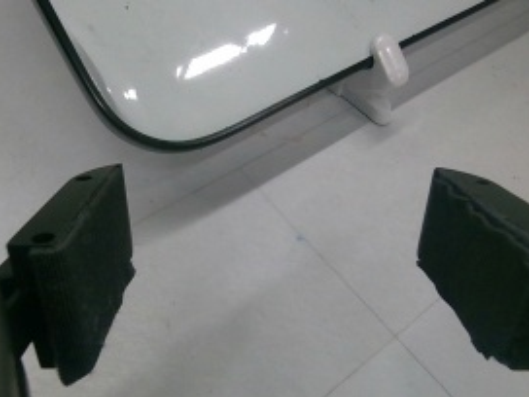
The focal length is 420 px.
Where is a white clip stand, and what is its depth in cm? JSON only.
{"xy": [364, 90], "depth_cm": 19.3}
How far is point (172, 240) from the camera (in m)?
0.162
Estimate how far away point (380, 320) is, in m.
0.148
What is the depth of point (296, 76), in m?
0.163
